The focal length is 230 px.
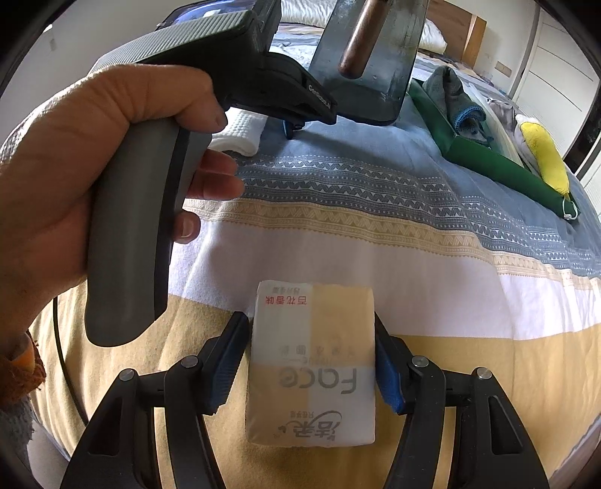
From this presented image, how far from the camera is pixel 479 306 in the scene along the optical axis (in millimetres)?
122

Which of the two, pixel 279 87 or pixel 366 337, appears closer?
pixel 366 337

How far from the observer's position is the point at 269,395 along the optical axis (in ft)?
0.237

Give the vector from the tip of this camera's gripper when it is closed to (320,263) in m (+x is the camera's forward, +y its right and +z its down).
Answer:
(0.007, 0.008, -0.034)

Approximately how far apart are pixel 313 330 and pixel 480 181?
23.1cm

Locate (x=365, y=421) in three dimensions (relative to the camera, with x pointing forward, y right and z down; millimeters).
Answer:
(68, 23, 60)

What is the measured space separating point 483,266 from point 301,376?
0.499ft

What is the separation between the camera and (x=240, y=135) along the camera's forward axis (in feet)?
0.546

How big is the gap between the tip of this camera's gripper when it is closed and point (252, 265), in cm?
4.5

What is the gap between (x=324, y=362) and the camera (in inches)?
3.10

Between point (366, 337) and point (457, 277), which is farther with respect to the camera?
point (457, 277)

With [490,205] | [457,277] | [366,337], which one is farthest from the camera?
[490,205]

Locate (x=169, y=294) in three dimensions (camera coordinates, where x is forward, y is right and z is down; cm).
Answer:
(12.3, -8.2, 2.2)

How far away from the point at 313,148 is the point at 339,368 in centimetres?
16.8

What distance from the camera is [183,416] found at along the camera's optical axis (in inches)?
1.74

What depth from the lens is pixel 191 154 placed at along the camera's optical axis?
0.091m

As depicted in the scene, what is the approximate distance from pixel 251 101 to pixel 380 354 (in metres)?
0.152

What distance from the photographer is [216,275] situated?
13.0 centimetres

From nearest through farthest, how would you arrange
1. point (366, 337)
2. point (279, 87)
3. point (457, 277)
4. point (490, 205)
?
point (366, 337)
point (279, 87)
point (457, 277)
point (490, 205)

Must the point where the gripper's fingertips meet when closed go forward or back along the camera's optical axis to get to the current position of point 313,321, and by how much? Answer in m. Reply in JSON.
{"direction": "back", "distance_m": 0.043}

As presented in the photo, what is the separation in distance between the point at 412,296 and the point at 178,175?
0.457 ft

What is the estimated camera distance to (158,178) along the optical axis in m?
0.071

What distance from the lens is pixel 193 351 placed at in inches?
4.28

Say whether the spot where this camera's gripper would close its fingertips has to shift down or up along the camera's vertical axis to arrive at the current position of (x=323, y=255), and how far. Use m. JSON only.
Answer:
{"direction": "up", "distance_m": 0.038}

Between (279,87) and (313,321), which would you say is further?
(279,87)

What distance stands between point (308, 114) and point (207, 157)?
8.3cm

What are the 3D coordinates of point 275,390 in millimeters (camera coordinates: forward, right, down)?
(73, -10, 47)
